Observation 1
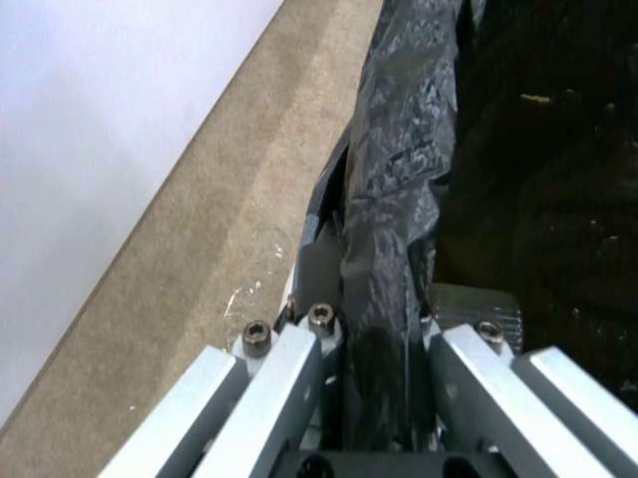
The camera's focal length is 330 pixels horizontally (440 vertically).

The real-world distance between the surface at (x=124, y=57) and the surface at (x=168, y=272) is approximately 241 millimeters.
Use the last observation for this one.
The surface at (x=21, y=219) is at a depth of 340 millimeters.
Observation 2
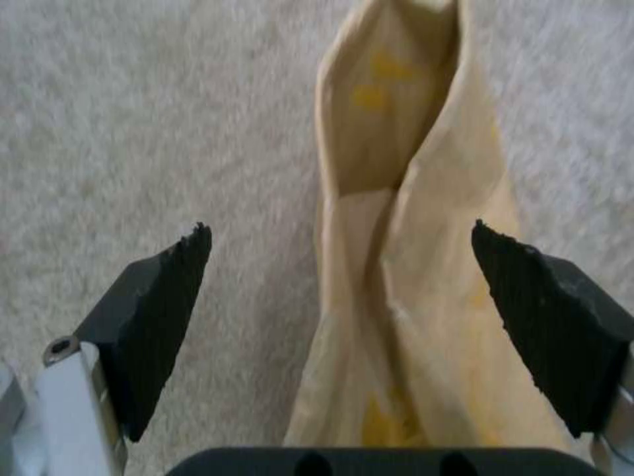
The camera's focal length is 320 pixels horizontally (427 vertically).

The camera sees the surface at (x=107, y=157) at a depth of 161 millimeters.
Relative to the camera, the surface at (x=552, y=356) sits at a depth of 85 millimeters.
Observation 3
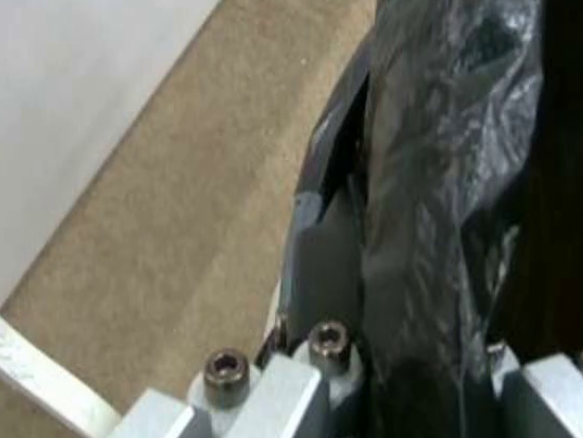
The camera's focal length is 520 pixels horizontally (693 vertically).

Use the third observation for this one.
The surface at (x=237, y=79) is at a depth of 627 millimeters.
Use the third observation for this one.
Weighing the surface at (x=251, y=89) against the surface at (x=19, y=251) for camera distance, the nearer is the surface at (x=19, y=251).
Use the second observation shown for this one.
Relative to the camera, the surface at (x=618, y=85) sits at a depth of 185 millimeters.
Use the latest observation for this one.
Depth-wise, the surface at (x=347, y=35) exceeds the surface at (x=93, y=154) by 132 millimeters.
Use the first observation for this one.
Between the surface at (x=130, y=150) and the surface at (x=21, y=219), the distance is 162 millimeters.
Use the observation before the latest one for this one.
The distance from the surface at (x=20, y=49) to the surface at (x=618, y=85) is 337 millimeters.
